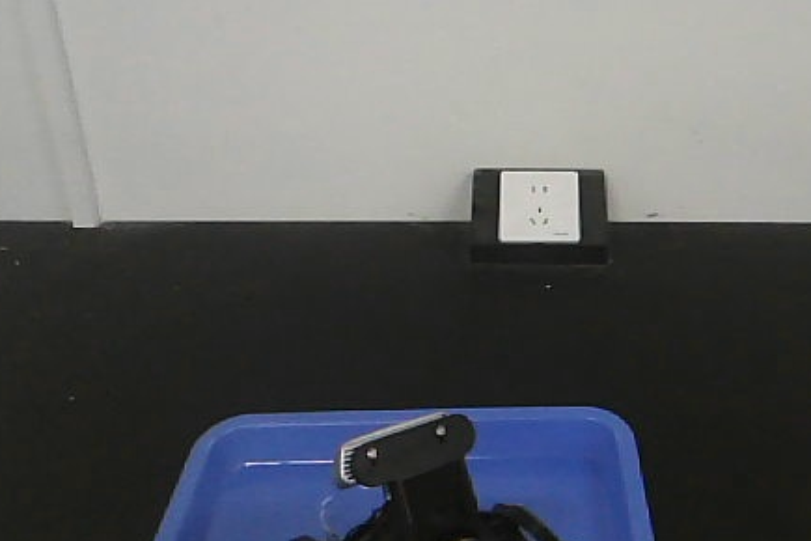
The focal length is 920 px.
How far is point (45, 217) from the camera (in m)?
1.046
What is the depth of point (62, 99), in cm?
98.2
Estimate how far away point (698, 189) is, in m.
1.034
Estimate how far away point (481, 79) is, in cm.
98.7
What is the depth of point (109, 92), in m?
0.993
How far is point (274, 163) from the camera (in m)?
1.019
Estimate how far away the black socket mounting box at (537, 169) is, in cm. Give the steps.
Real size ≈ 15.0 cm
Endpoints: (470, 170), (604, 168)
Apparent size = √((604 − 470)² + (170 − 168)²) = 134 px
Distance from the camera = focal length × real size ÷ apparent size = 920 × 15.0 ÷ 134 = 103.0 cm
